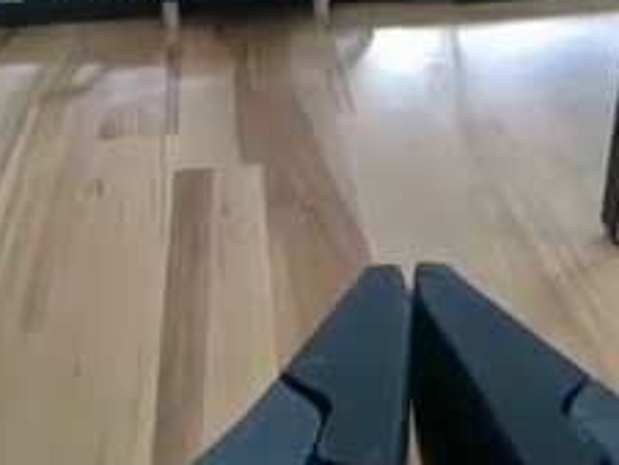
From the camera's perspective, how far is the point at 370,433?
0.067 m

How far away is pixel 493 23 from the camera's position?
603 millimetres

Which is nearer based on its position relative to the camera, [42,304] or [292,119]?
[42,304]

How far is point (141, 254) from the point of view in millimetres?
399

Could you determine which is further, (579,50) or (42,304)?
(579,50)

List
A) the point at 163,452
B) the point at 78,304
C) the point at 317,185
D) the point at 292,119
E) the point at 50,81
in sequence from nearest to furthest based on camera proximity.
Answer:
the point at 163,452 < the point at 78,304 < the point at 317,185 < the point at 292,119 < the point at 50,81

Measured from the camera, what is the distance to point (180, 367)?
1.117ft

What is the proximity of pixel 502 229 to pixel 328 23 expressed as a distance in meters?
0.268

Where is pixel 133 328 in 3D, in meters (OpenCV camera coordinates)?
(-0.069, 0.037, 0.359)

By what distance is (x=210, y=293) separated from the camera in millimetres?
375

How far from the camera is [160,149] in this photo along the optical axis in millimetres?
477

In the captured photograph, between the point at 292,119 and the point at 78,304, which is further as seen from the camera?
the point at 292,119

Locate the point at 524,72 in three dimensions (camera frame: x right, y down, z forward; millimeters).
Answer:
(131, -97, 535)

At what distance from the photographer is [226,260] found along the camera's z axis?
1.288ft

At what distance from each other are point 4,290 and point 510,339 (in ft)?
1.096

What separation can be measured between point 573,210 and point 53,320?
0.768ft

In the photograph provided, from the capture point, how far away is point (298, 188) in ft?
1.441

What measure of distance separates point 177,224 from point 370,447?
361 mm

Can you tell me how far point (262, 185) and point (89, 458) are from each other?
6.91 inches

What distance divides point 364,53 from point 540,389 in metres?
0.511

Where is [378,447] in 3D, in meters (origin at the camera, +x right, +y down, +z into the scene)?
(0.005, 0.015, 0.065)

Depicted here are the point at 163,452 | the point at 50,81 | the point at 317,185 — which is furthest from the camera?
the point at 50,81

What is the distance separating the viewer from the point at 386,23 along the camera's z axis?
61.1 cm
